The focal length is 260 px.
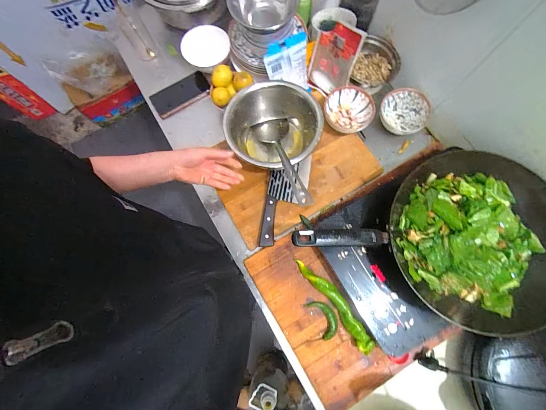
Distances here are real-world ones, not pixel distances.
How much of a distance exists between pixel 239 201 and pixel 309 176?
182 mm

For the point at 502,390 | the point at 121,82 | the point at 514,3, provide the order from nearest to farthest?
the point at 514,3, the point at 502,390, the point at 121,82

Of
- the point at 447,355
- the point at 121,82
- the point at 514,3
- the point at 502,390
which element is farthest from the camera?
the point at 121,82

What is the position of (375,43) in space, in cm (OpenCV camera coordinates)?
(25.7, -40.6, 65.2)

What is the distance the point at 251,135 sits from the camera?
2.182 feet

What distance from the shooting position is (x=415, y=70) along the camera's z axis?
618 millimetres

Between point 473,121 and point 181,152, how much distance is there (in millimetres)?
626

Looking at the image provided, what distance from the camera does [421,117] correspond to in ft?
2.154

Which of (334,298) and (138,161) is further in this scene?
(334,298)

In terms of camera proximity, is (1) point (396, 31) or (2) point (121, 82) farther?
(2) point (121, 82)

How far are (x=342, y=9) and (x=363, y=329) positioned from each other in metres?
0.769

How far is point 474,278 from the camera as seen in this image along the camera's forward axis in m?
0.455

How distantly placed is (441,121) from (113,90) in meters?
1.574

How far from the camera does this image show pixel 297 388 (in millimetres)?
1217

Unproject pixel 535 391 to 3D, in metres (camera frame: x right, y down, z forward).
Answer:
(0.474, 0.337, 0.468)

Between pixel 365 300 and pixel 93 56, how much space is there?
65.34 inches

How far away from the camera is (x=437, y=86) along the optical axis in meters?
0.597

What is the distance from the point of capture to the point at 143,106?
1.510 metres

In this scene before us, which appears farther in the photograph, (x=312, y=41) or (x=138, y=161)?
(x=312, y=41)

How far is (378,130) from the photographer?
69.3cm

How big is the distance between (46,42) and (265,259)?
1.482 m

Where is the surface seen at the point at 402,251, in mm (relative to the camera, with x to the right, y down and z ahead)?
(258, 93, 516)

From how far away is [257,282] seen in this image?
0.584m
